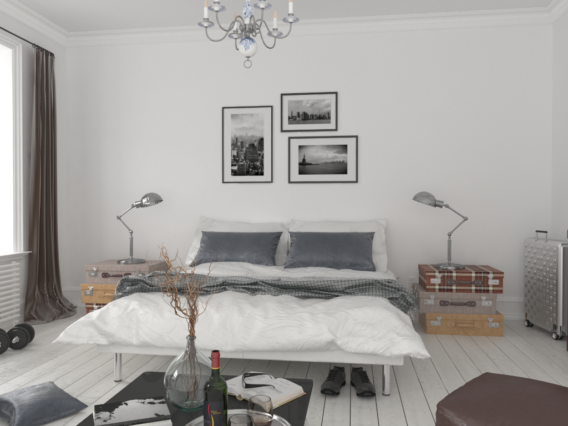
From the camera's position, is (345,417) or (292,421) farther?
(345,417)

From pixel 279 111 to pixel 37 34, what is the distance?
2.57 meters

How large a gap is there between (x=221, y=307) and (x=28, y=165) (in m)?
3.04

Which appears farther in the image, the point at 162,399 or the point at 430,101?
the point at 430,101

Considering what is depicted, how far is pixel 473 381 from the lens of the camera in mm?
2047

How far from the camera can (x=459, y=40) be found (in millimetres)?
4910

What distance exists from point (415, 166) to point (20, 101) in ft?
12.9

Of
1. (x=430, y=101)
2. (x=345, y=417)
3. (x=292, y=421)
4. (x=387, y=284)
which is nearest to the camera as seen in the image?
(x=292, y=421)

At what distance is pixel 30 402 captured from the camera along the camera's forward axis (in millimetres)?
2496

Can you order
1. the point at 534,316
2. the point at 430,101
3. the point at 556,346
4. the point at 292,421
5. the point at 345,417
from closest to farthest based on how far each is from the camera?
the point at 292,421
the point at 345,417
the point at 556,346
the point at 534,316
the point at 430,101

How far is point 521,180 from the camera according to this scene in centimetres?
485

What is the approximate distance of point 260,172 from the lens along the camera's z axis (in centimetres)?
520

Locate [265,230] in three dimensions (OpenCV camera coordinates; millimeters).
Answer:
(-181, 175, 4935)

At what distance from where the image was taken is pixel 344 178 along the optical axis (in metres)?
5.07

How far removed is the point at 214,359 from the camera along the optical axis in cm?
166

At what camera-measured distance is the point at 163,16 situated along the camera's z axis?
4945 millimetres

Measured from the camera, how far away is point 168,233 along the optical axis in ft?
17.6

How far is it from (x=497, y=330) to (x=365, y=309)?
6.41 ft

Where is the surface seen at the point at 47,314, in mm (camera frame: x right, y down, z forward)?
(-2299, 989, 4780)

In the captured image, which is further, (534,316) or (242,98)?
(242,98)

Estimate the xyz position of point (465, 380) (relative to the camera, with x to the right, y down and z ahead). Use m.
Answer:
(1.15, 1.07, 3.14)

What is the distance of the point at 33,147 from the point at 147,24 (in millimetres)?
1723

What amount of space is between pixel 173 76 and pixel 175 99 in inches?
9.7
